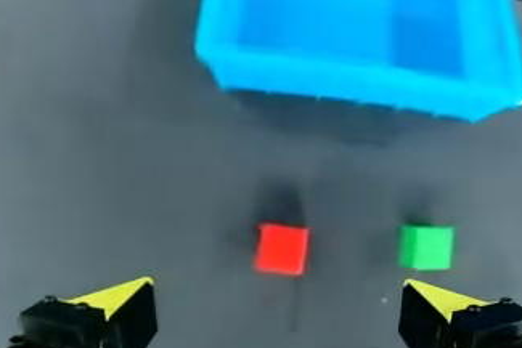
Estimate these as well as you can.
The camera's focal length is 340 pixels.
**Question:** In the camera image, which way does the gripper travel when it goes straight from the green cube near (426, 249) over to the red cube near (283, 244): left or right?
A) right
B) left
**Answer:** B

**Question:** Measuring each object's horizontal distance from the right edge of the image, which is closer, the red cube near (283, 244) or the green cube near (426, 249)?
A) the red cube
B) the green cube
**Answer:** B

